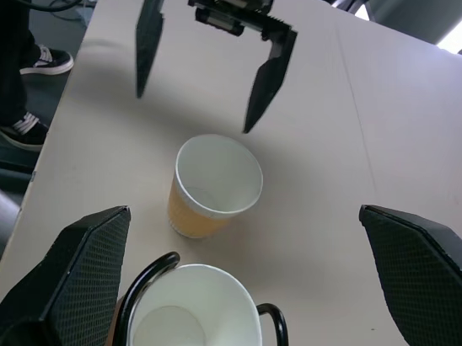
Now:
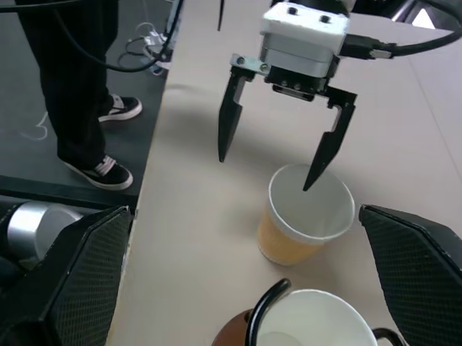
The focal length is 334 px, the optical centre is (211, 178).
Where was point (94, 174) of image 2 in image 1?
[12, 132]
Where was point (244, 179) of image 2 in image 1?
[159, 147]
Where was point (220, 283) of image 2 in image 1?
hidden
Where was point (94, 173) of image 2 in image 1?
[11, 131]
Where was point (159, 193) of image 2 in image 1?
[62, 154]
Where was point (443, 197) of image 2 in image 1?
[351, 180]
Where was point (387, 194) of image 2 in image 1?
[301, 174]
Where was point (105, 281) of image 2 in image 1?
on the gripper
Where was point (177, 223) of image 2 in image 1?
[79, 188]
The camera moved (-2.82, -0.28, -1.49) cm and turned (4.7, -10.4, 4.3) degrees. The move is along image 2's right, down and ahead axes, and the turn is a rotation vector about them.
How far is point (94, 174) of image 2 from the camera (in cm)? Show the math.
Same point in image 1: (12, 132)
Lens distortion: small
Without the rotation = (12, 132) rotated by (-4.7, 10.4, -4.3) degrees = (86, 174)
Disparity in x = 86 - 94 = -8 px, too small to triangulate
Estimated depth ≈ 117.5 cm
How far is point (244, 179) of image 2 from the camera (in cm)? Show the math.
Same point in image 1: (159, 147)
Lens distortion: small
Without the rotation = (159, 147) rotated by (-4.7, 10.4, -4.3) degrees = (219, 176)
Disparity in x = 219 - 244 = -25 px
Pixels from centre = 219 - 211 = 8 px
Depth = (focal length × move right - pixels from centre × move ahead) / disparity = (334 × (-2.82) - 8 × (-1.49)) / (-25) = (-941.88 - (-11.92)) / (-25) = -929.96 / (-25) = 37.2 cm
